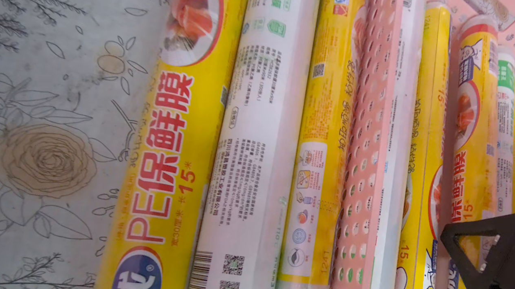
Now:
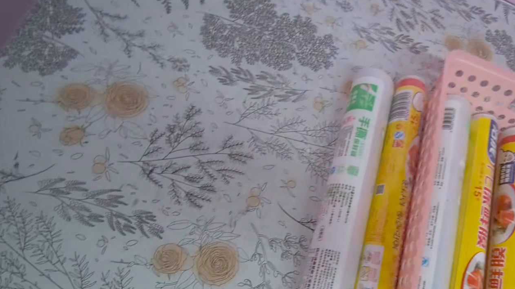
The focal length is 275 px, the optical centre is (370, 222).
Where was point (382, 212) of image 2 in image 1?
[326, 100]
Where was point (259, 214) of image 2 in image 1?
[126, 87]
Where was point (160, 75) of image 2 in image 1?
out of view
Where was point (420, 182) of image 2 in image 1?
[371, 67]
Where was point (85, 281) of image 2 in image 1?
out of view
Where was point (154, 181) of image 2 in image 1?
out of view
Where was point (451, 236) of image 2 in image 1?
[406, 140]
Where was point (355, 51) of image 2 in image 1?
out of view
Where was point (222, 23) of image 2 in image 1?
out of view
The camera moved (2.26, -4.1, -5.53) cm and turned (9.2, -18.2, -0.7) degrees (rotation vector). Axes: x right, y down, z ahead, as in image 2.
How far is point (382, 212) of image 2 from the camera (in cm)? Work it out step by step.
In image 1: (326, 100)
Lens distortion: small, but non-square pixels can throw off triangulation
Estimated depth ≈ 26.6 cm
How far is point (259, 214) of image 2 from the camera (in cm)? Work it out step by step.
In image 1: (126, 87)
Lens distortion: small, but non-square pixels can throw off triangulation
Estimated depth ≈ 27.7 cm
